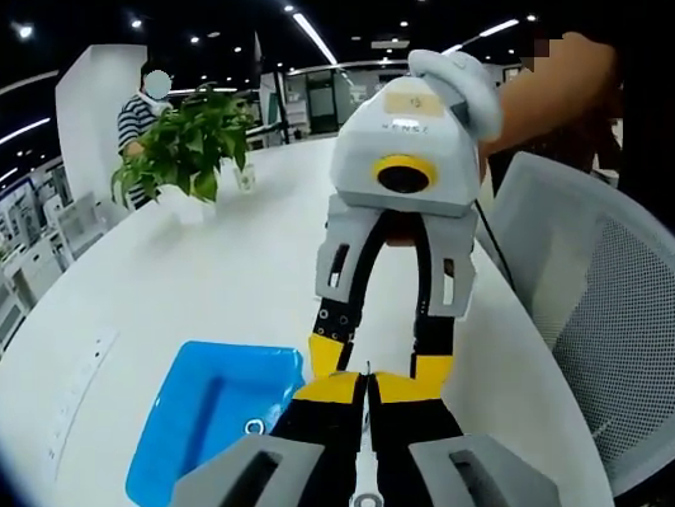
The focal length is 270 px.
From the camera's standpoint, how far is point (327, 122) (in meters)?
5.689

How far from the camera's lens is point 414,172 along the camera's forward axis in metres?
0.103

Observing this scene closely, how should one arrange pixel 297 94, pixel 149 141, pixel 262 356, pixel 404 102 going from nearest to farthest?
pixel 404 102 < pixel 262 356 < pixel 149 141 < pixel 297 94

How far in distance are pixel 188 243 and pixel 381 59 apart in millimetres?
6306

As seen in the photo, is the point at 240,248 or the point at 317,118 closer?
the point at 240,248

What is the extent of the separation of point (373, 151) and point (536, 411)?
0.237 meters

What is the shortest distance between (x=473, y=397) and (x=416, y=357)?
108 millimetres

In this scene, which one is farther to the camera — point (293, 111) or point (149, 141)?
point (293, 111)

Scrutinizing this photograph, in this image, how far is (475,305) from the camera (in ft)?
0.908

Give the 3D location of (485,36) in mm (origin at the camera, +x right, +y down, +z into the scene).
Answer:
(2667, -4172, 3238)

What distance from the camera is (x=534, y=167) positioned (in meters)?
0.300

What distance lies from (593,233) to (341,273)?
0.291m

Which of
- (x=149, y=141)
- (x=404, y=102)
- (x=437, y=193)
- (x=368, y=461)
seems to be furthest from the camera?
(x=149, y=141)

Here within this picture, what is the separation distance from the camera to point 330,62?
16.182 ft

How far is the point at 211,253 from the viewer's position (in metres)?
0.480

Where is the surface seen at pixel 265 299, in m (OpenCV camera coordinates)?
(-0.095, 0.060, 0.343)

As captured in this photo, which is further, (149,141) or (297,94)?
(297,94)

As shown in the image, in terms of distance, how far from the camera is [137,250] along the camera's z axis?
0.557m

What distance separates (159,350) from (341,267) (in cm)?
28.8

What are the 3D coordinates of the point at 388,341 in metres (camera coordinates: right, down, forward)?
(0.051, 0.089, 0.258)

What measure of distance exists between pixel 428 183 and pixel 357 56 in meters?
6.429

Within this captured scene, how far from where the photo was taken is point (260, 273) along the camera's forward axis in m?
0.397

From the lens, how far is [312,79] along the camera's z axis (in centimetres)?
521.9
